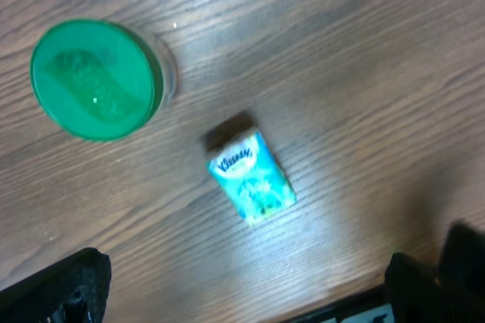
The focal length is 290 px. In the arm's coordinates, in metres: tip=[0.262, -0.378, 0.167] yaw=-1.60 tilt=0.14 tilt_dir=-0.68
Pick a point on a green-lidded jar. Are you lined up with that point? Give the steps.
Green-lidded jar: at (103, 75)
Spot straight below the gripper: (228, 137)
Offset right in the picture ≈ -0.069 m
Offset up in the picture ≈ 0.055 m
Picture right, in the arm's axes = (cos(yaw), sin(yaw)) = (cos(-1.60), sin(-1.60)) = (-0.029, -1.000)
Picture up, in the arm's axes = (-sin(yaw), cos(yaw)) = (1.000, -0.029)
Move = offset right × picture right + offset up × picture up = -0.069 × (-0.029, -1.000) + 0.055 × (1.000, -0.029) = (0.057, 0.067) m
Goal = tip + move = (0.262, -0.378) + (0.057, 0.067) = (0.319, -0.311) m
Distance to move = √(0.057² + 0.067²) = 0.088 m
Lined up (within 0.02 m)? 0.088 ≥ 0.02, so no
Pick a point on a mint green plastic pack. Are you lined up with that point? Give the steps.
Mint green plastic pack: at (245, 170)
Spot straight below the gripper: (228, 137)
Offset right in the picture ≈ 0.014 m
Offset up in the picture ≈ -0.023 m
Picture right, in the arm's axes = (cos(yaw), sin(yaw)) = (cos(-1.60), sin(-1.60)) = (-0.029, -1.000)
Picture up, in the arm's axes = (-sin(yaw), cos(yaw)) = (1.000, -0.029)
Move = offset right × picture right + offset up × picture up = 0.014 × (-0.029, -1.000) + (-0.023) × (1.000, -0.029) = (-0.023, -0.013) m
Goal = tip + move = (0.262, -0.378) + (-0.023, -0.013) = (0.239, -0.391) m
Distance to move = √((-0.023)² + (-0.013)²) = 0.026 m
Lined up (within 0.02 m)? 0.026 ≥ 0.02, so no
